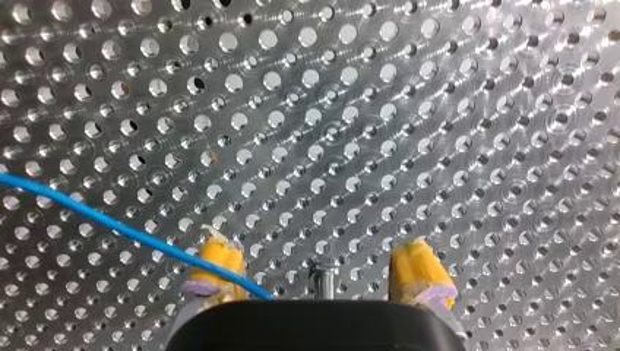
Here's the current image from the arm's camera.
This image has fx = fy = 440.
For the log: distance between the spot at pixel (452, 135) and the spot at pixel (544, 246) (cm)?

~9.2 cm

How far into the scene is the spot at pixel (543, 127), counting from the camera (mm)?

~234 mm

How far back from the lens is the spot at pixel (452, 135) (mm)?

~236 mm

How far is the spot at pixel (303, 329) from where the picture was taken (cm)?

~8.1 cm

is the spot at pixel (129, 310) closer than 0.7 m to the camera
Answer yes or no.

yes

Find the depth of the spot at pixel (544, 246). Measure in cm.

~26.1 cm

